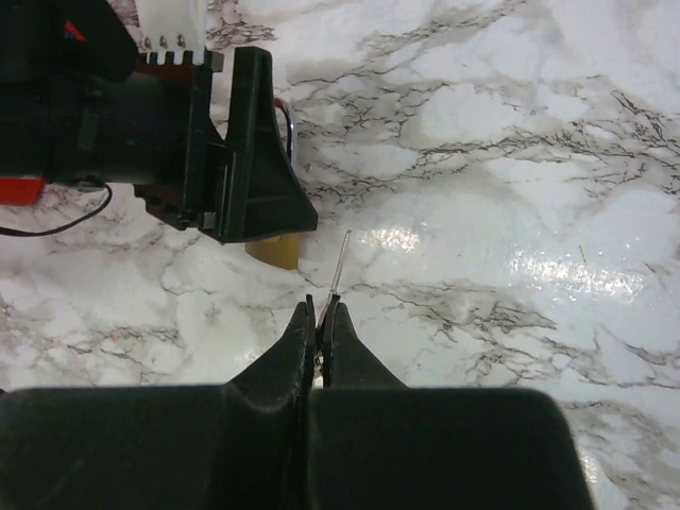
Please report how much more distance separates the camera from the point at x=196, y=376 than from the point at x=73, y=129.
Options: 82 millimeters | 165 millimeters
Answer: 165 millimeters
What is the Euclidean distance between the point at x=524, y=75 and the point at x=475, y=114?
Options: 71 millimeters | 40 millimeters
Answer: 40 millimeters
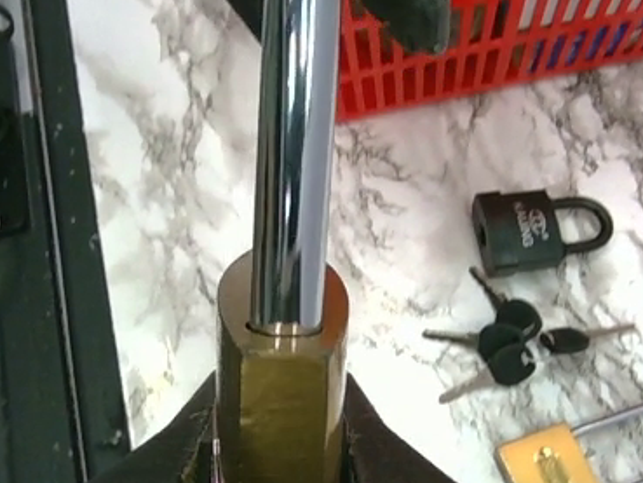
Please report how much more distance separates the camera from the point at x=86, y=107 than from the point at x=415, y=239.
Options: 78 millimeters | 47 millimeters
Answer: 78 millimeters
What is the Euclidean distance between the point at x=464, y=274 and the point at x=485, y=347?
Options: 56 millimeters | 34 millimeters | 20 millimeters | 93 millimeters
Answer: 56 millimeters
